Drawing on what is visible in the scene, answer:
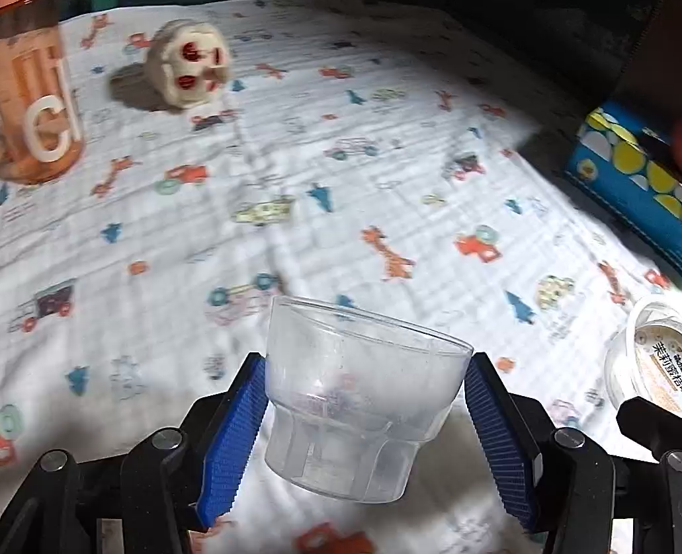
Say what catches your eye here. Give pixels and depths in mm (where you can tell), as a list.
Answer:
- orange translucent bottle (28, 67)
- cream plush toy (187, 63): 314 mm
- cloth (366, 153): 358 mm
- clear plastic cup (359, 404)

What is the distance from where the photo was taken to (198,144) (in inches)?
13.05

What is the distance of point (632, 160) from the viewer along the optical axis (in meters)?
0.317

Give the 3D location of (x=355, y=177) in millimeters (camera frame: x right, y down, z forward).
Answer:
(12, -83, 335)

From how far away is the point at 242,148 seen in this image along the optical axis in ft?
1.099

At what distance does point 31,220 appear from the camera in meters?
0.255

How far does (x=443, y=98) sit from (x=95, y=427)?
478mm

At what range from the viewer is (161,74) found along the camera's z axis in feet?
1.055

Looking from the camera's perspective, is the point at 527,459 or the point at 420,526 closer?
the point at 527,459

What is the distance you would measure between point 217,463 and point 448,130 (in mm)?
410

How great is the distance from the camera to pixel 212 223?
28.2cm

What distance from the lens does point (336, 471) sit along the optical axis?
0.108 metres

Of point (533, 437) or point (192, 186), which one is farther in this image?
point (192, 186)

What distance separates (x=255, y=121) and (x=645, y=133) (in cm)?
42.1

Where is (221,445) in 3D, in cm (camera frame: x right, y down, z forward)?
(-2.6, 3.7, 8.1)

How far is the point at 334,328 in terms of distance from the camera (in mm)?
106

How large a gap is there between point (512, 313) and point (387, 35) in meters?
0.491

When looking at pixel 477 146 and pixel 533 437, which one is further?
pixel 477 146
